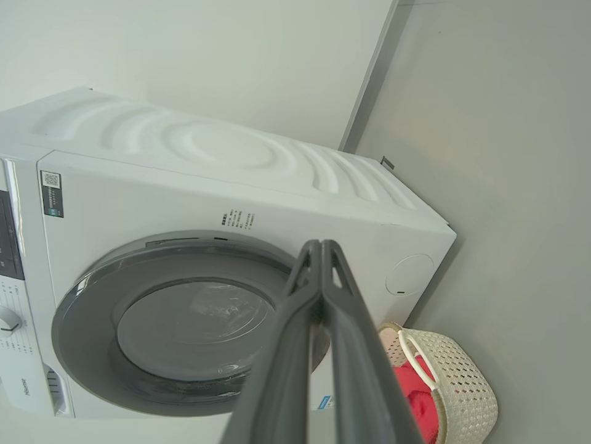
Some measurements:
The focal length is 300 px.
Of the spot at pixel (165, 193) and the spot at pixel (375, 222), the shallower in depth is the spot at pixel (165, 193).
Of the spot at pixel (198, 241) and the spot at pixel (395, 316), the shallower in depth is the spot at pixel (198, 241).
Of the spot at pixel (316, 129) and the spot at pixel (71, 275), the shallower in depth is the spot at pixel (71, 275).
From the lens, the spot at pixel (65, 171) is about 40.1 cm away.
The actual distance between the spot at pixel (375, 222) and the spot at pixel (395, 316) is close to 24.5 cm.
Between the spot at pixel (316, 129) and the spot at pixel (65, 171), the distance is 76.3 cm.
